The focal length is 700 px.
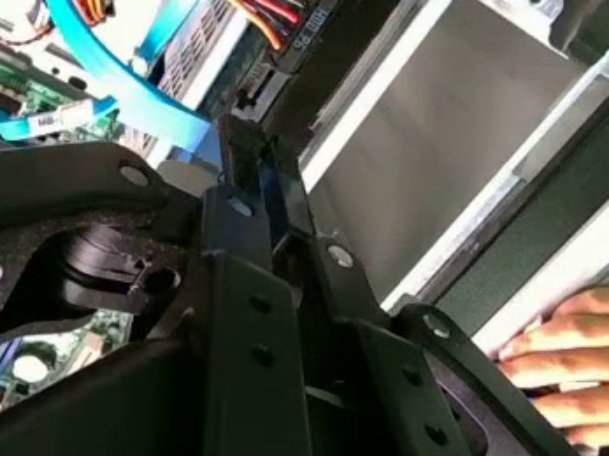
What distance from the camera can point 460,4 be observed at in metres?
0.286

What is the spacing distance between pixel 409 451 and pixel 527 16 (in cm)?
13.3

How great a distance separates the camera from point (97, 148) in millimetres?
110

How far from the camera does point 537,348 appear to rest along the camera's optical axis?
18.05 inches

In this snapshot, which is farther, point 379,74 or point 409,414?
point 379,74

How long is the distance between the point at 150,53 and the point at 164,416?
19.4cm

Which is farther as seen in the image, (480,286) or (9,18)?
(9,18)

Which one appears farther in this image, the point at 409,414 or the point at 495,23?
the point at 495,23

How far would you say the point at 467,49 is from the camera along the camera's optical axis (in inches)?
10.57

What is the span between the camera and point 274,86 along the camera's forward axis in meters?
0.181

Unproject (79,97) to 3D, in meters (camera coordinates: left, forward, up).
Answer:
(0.105, 0.314, 0.061)

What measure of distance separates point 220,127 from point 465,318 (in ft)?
0.325

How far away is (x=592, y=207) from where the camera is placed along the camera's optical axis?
194 millimetres

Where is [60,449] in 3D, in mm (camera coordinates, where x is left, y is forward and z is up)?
(24, 67, -22)

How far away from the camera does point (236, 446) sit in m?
0.069

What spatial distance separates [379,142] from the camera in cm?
30.3

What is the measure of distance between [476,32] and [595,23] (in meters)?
0.099

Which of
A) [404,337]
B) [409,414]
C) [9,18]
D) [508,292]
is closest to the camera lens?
[409,414]

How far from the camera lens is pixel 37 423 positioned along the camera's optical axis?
0.222ft

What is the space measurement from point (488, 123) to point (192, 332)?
6.77 inches

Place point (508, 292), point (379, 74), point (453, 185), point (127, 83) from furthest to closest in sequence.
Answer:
point (453, 185), point (508, 292), point (379, 74), point (127, 83)

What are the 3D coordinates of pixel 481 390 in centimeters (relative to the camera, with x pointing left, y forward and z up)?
(-2.7, 11.5, -2.6)

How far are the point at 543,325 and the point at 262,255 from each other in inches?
15.05
